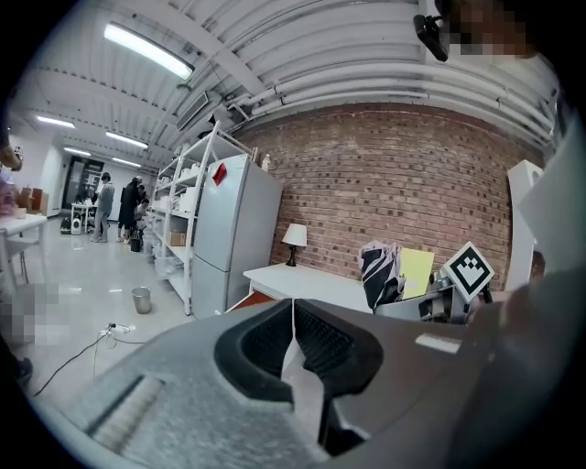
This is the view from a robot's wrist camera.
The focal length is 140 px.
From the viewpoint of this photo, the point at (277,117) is 61.0 inches away.
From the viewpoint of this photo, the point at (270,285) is 27.9 inches away.
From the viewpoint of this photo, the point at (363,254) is 9.3 inches away.
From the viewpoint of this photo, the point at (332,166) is 46.6 inches away.
